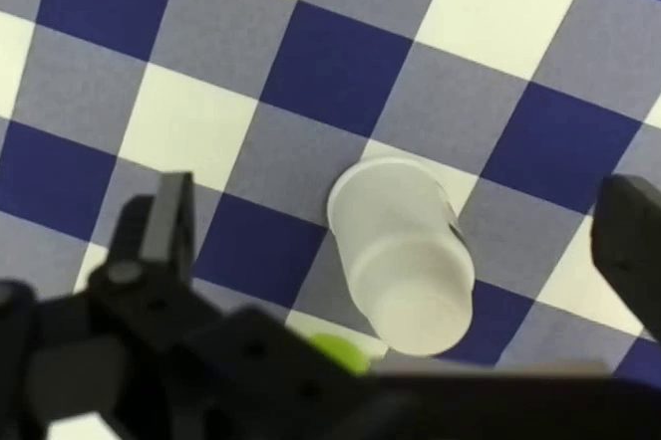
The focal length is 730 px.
For the white bottle seen at (402,255), the width is 39 mm.
